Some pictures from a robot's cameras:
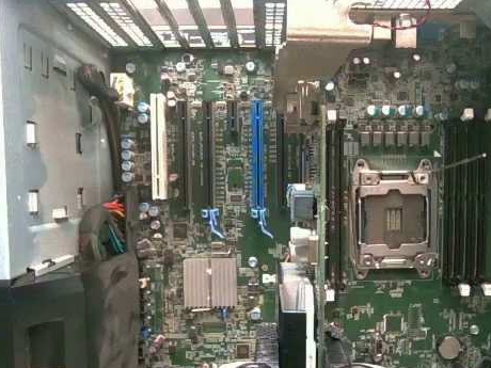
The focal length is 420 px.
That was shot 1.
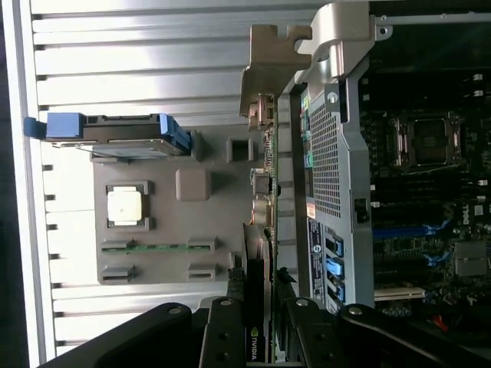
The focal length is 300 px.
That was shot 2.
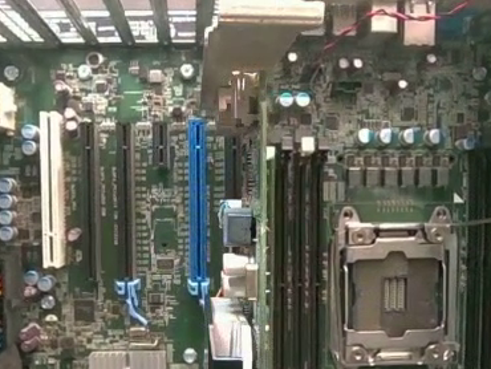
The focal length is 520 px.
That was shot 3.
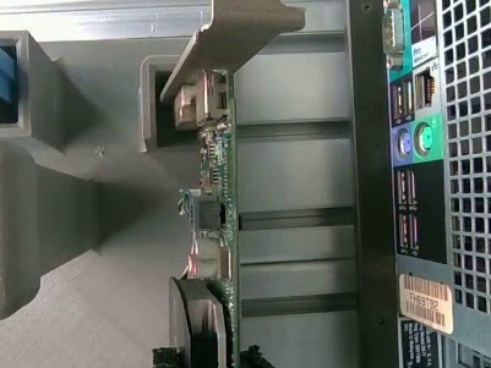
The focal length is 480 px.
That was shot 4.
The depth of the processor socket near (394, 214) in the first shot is 0.35 m.
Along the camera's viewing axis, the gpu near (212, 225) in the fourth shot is 0.15 m out.
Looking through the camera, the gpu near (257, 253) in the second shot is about 0.14 m away.
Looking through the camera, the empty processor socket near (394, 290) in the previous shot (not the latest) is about 0.31 m away.
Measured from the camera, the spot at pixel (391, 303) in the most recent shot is 0.21 m away.
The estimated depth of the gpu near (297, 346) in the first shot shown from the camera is 0.12 m.
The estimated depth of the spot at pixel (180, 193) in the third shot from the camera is 0.30 m.
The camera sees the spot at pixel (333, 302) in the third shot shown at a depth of 0.31 m.
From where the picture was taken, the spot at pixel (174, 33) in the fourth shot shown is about 0.22 m away.
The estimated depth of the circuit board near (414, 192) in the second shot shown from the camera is 0.40 m.
